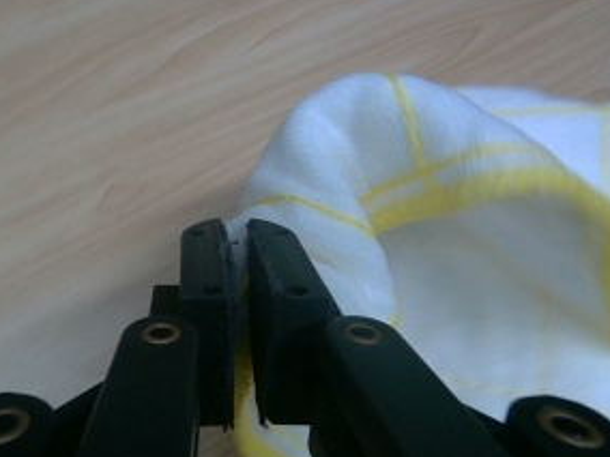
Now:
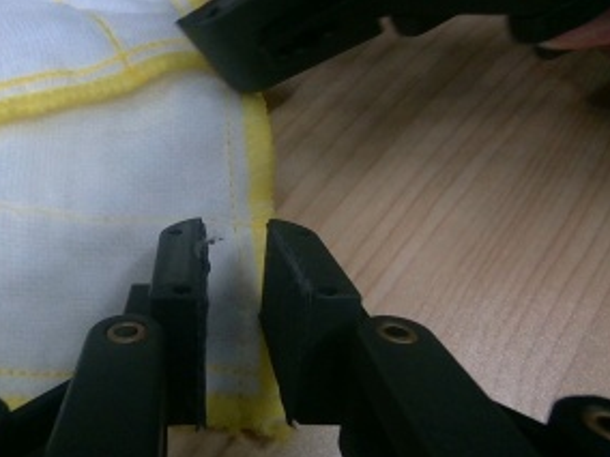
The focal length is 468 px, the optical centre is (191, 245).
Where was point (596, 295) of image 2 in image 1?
out of view
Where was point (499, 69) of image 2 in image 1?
out of view
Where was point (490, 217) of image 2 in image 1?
out of view
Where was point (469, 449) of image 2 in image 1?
on the gripper
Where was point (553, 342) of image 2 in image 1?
out of view
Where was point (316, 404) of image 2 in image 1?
on the gripper
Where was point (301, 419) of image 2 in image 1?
on the gripper
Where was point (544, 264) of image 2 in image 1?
out of view
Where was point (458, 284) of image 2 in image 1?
out of view
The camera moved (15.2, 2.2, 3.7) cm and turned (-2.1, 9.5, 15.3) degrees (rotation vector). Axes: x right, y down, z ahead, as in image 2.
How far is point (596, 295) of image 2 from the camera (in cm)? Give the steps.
In image 1: out of view, so can't triangulate
Depth: about 11.4 cm
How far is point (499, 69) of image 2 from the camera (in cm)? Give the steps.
In image 1: out of view, so can't triangulate
Depth: about 15.2 cm
